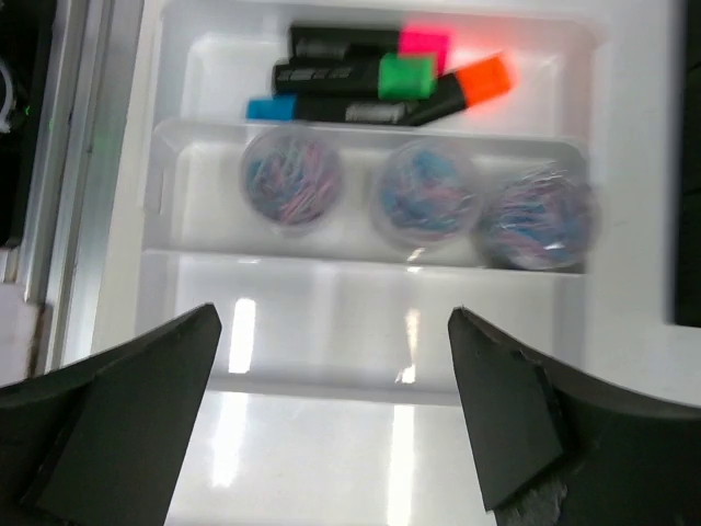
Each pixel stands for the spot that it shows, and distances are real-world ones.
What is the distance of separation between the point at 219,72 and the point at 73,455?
0.29 metres

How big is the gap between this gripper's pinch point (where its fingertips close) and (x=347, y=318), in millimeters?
139

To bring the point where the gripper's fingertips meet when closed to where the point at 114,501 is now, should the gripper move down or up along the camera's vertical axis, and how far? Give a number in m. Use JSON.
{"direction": "down", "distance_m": 0.031}

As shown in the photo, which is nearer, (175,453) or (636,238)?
(175,453)

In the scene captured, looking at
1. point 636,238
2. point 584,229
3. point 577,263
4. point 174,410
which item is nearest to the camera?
point 174,410

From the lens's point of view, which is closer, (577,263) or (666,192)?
(577,263)

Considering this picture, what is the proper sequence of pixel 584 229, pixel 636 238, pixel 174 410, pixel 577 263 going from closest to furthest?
pixel 174 410, pixel 584 229, pixel 577 263, pixel 636 238

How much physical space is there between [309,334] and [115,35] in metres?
0.27

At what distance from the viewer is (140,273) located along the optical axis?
261 mm

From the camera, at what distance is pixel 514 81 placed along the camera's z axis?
29.6cm

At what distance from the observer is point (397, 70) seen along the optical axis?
0.28 m

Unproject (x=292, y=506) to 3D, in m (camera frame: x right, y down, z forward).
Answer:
(-0.038, 0.156, 0.280)

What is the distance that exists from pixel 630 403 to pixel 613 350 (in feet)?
0.84

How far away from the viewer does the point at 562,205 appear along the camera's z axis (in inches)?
9.56

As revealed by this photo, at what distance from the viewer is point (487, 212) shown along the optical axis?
27.9 cm

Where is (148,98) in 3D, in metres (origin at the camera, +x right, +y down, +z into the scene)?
(-0.145, -0.123, 0.304)

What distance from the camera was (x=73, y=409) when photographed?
2.88 inches

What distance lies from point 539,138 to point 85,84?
0.32 metres

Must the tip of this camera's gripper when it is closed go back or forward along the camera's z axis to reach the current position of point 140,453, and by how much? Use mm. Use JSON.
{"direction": "back", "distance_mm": 53}

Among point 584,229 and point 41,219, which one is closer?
point 584,229

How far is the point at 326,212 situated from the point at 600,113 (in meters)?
0.21

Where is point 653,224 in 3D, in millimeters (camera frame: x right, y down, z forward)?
(208, -31, 291)

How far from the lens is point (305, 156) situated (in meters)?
0.25

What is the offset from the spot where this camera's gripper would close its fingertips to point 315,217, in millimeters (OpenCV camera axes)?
(-15, -48, 111)

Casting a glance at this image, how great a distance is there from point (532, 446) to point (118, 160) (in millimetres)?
333

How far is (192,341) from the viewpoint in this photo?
0.418 feet

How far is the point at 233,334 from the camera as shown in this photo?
0.946ft
